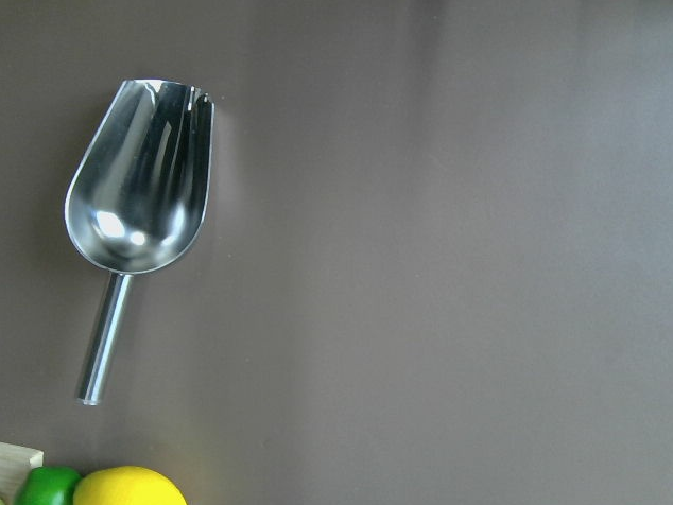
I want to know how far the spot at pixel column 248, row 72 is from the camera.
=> 36.8 cm
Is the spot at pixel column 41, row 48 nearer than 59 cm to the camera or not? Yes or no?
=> yes
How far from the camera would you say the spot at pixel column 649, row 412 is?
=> 37.6 cm
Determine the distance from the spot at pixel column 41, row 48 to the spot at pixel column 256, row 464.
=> 36.4 cm
